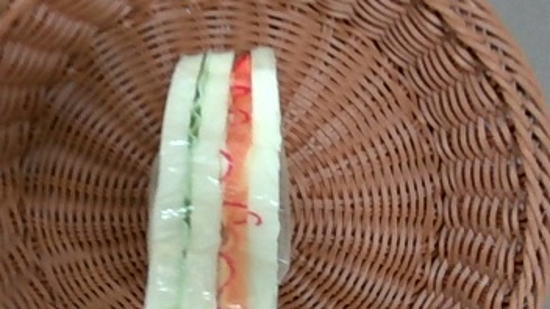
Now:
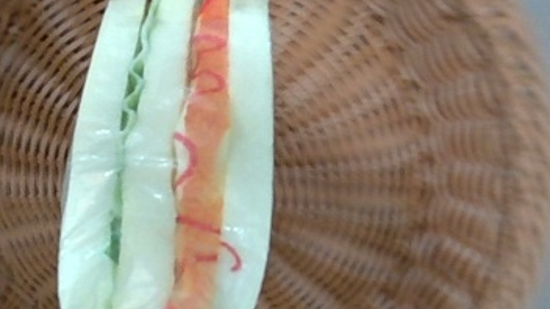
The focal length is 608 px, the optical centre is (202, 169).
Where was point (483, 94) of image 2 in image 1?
[492, 137]
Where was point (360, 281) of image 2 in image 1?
[379, 305]
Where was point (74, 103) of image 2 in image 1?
[124, 138]
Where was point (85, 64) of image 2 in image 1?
[138, 103]
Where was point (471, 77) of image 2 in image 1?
[481, 122]
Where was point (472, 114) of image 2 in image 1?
[483, 154]
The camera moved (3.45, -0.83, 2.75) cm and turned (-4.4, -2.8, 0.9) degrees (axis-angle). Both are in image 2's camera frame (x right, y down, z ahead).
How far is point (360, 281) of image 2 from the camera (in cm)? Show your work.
Same point in image 1: (379, 305)
Lens distortion: small
Corrected for the turn = (379, 305) rotated by (4.4, 2.8, -0.9) degrees = (411, 255)
Disparity in x = 411 − 360 = 51 px
Pixels from centre = 411 − 202 = 209 px
Depth = (focal length × move right − pixels from centre × move ahead) / disparity = (608 × 3.45 − 209 × 2.75) / 51 = (2097.6 − 574.75) / 51 = 1522.85 / 51 = 29.9 cm
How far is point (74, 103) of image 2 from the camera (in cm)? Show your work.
Same point in image 1: (124, 138)
Lens distortion: small
Corrected for the turn = (124, 138) rotated by (4.4, 2.8, -0.9) degrees = (153, 92)
Disparity in x = 153 − 74 = 79 px
Pixels from centre = 153 − 202 = -49 px
Depth = (focal length × move right − pixels from centre × move ahead) / disparity = (608 × 3.45 − (-49) × 2.75) / 79 = (2097.6 − (-134.75)) / 79 = 2232.35 / 79 = 28.3 cm
